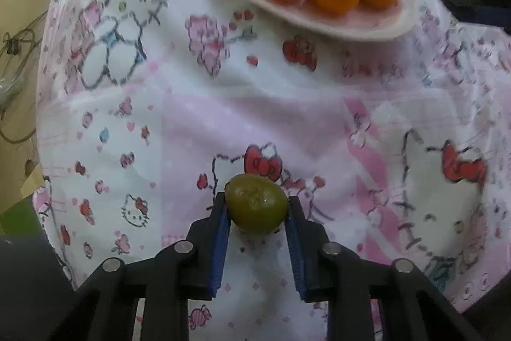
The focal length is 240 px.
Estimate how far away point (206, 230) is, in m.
0.087
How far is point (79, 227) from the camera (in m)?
0.114
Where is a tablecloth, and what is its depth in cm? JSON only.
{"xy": [255, 108], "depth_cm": 14.9}
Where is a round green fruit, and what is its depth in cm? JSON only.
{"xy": [256, 209], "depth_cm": 10.5}
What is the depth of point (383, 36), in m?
0.149
